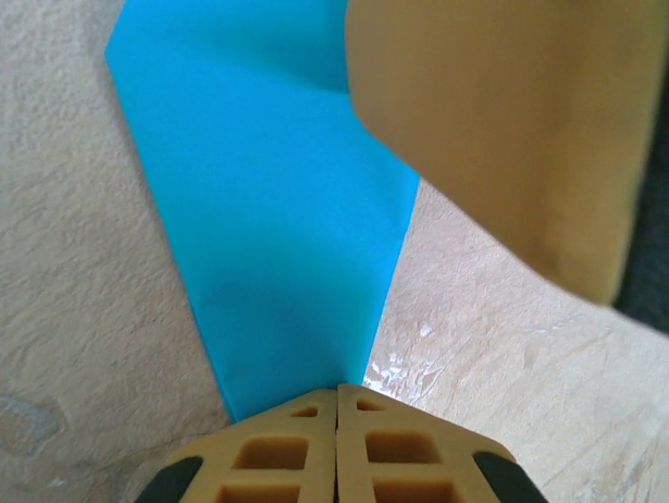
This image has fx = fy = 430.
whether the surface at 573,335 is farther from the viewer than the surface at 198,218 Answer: Yes
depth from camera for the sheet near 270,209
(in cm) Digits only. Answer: 7.7
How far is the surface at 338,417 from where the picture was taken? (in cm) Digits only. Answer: 7.6
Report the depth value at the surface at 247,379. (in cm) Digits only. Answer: 8.1
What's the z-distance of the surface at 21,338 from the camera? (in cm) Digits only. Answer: 6.2
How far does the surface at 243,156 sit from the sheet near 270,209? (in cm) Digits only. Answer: 1.1
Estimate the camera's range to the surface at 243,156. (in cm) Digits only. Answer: 7.3
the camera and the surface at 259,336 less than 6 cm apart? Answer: No
